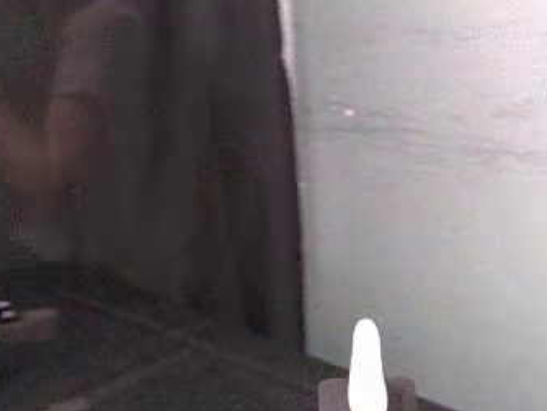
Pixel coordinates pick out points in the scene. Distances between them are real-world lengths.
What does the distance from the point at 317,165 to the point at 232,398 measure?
462 mm

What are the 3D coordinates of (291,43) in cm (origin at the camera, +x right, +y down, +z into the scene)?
(2.6, -23.2, 90.5)

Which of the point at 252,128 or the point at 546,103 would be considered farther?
the point at 252,128

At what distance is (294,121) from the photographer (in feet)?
3.096

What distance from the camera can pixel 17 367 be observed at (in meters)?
0.613

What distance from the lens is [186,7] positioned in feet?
2.802

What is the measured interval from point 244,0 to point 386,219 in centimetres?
35.6

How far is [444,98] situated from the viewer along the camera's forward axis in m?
0.772

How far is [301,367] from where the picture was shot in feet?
1.900

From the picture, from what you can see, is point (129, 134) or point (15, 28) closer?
point (15, 28)

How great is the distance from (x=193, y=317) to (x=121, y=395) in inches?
6.13

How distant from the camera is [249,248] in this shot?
0.957 m

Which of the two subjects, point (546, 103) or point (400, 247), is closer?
point (546, 103)

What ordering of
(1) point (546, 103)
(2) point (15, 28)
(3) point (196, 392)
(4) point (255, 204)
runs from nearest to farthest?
(3) point (196, 392), (1) point (546, 103), (2) point (15, 28), (4) point (255, 204)

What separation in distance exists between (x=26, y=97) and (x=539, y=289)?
662 mm

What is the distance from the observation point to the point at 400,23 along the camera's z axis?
788mm

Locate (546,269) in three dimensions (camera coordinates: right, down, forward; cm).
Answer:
(32.0, 7.6, 73.8)

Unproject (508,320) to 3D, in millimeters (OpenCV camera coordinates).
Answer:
(291, 142, 786)

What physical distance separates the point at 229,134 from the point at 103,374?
0.418 metres

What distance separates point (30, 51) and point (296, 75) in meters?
0.353

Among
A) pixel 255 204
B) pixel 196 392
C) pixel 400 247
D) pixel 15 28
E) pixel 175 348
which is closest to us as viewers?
pixel 196 392

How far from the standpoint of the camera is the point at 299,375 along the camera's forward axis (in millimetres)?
567

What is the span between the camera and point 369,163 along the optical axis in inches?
34.26
